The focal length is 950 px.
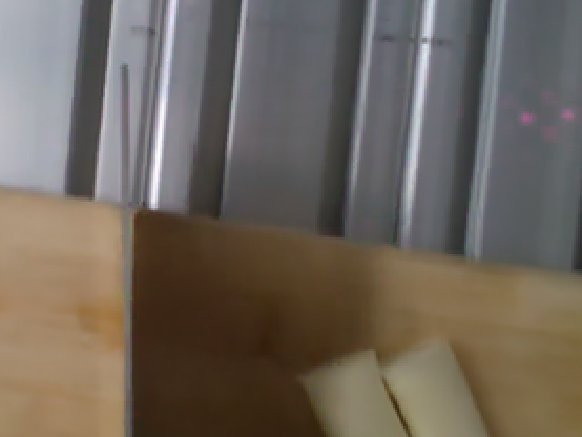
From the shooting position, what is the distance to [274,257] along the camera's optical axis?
0.907ft

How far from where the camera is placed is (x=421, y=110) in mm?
303

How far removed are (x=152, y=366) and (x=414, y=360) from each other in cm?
7.4

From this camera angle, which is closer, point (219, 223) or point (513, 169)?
point (219, 223)

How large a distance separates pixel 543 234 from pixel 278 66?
96 mm

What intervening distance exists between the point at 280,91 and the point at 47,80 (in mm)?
72

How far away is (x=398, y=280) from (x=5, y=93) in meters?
0.131

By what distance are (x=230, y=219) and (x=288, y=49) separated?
0.055 m

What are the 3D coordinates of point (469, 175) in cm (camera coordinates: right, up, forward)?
(5.4, 1.3, 30.4)

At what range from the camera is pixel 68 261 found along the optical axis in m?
0.268

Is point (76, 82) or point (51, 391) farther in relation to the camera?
point (76, 82)

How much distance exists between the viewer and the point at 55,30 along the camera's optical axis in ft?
0.943

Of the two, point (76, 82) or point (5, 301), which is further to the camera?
point (76, 82)

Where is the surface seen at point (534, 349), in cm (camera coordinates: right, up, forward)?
(6.9, -3.8, 28.6)

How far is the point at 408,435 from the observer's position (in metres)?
0.270

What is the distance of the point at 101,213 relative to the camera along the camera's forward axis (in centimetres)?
27.1

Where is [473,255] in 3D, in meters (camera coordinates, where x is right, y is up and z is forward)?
(0.055, -0.012, 0.302)

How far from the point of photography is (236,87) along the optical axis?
295 mm

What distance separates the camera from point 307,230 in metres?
0.295

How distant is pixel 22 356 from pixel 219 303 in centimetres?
5.9

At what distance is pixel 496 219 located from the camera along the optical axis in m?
0.304
